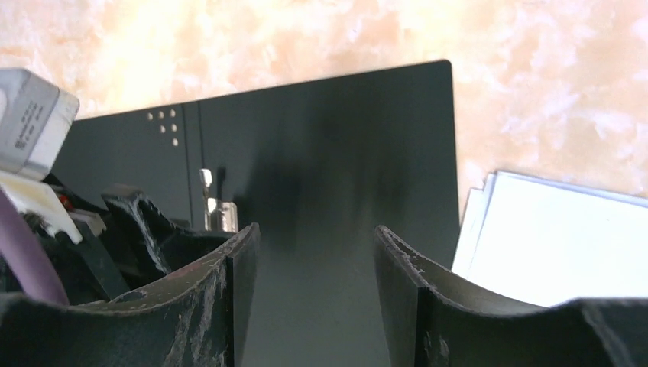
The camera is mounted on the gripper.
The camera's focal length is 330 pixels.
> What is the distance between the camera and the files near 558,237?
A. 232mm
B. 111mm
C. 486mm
A. 232mm
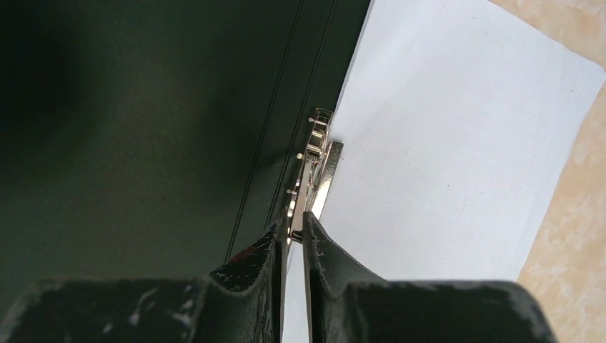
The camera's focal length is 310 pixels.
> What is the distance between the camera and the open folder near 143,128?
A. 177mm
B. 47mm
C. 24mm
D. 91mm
A. 177mm
